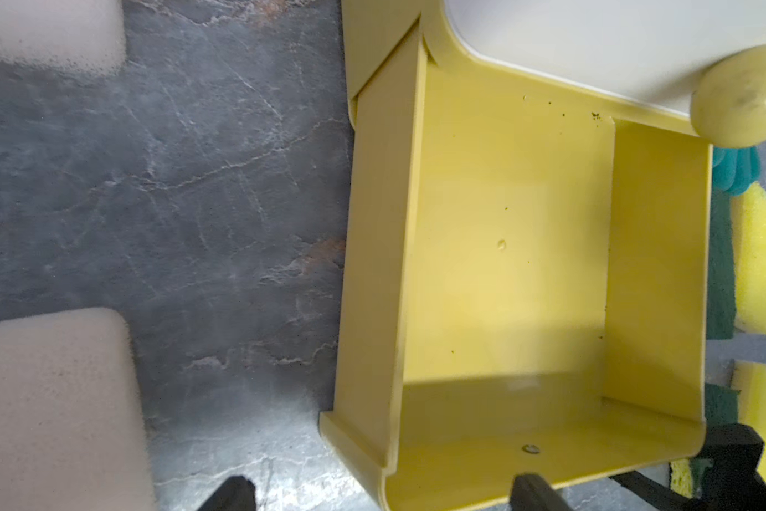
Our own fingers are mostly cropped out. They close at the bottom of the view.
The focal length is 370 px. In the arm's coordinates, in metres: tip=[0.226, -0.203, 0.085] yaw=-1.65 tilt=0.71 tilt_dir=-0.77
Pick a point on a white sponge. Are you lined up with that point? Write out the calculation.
White sponge: pixel (30, 10)
Going straight down, the gripper lands at: (292, 420)
Gap right in the image ≈ -0.088 m
Gap up in the image ≈ 0.134 m
Image right, in the arm's axes = (cos(yaw), sin(yaw)) = (cos(-1.65), sin(-1.65)) = (-0.079, -0.997)
Image up, in the arm's axes = (-sin(yaw), cos(yaw)) = (0.997, -0.079)
Move = gap right × image right + gap up × image up = -0.088 × (-0.079, -0.997) + 0.134 × (0.997, -0.079) = (0.141, 0.077) m
Target = tip + move = (0.226, -0.203) + (0.141, 0.077) = (0.367, -0.126) m
Distance to move = √(0.141² + 0.077²) = 0.161 m
Lined up (within 0.02 m)? 0.161 ≥ 0.02, so no
